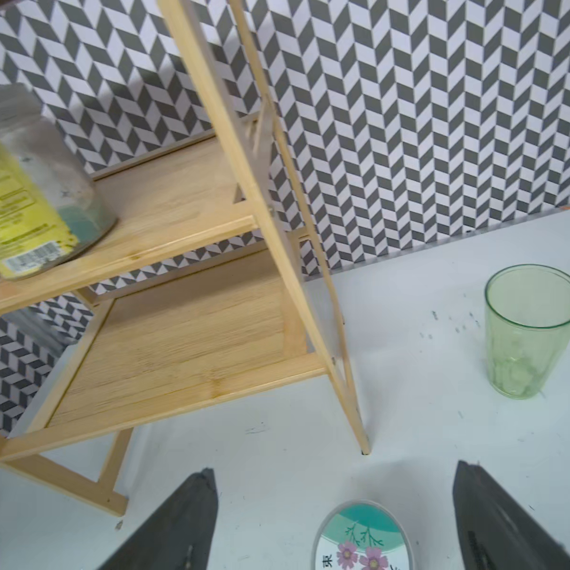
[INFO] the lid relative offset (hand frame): 3.5 centimeters right, 18.5 centimeters down and 8.5 centimeters forward.
